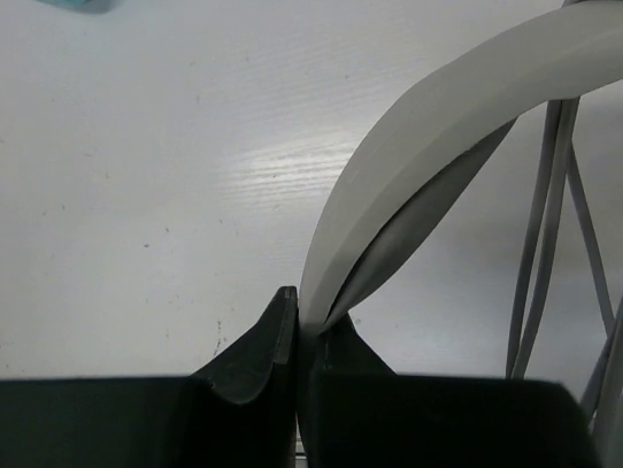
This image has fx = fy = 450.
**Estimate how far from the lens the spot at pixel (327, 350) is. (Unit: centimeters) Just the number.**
9.4

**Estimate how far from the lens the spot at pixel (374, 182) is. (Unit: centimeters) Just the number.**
9.5

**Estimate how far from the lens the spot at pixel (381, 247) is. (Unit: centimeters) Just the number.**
10.2

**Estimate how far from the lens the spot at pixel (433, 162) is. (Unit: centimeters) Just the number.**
9.1

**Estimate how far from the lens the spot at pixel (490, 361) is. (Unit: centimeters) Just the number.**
32.0

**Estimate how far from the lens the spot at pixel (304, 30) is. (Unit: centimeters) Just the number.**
32.8

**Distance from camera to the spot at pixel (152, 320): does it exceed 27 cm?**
Yes

